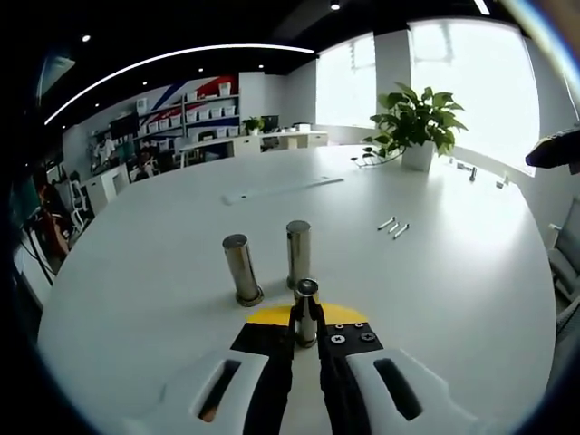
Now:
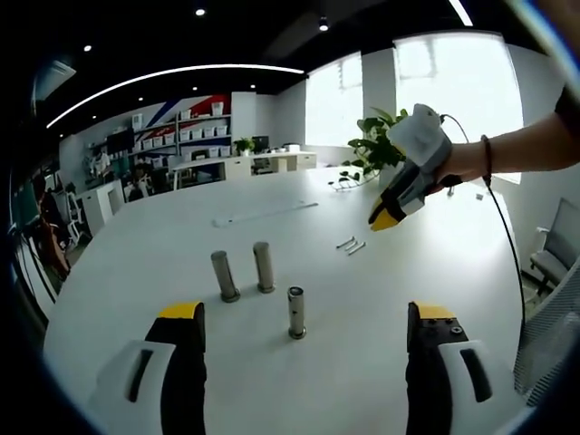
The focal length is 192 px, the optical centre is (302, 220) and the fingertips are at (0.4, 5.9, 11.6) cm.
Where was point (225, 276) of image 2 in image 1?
[244, 270]
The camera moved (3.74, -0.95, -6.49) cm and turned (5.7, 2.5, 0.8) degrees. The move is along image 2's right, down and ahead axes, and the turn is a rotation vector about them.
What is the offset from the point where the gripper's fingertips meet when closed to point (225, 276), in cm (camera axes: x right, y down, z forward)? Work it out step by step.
Same point in image 1: (244, 270)
Lens distortion: too large to triangulate
Estimated depth ~ 19.9 cm
Right of the camera ~ -8.7 cm
Down from the camera ~ 6.4 cm
From the fingertips = (right, down, depth) - fingertips = (-8.7, 6.4, 19.9) - (0.4, 5.9, 11.6) = (-9.1, 0.5, 8.3) cm
Would the fingertips close on that exact spot? no
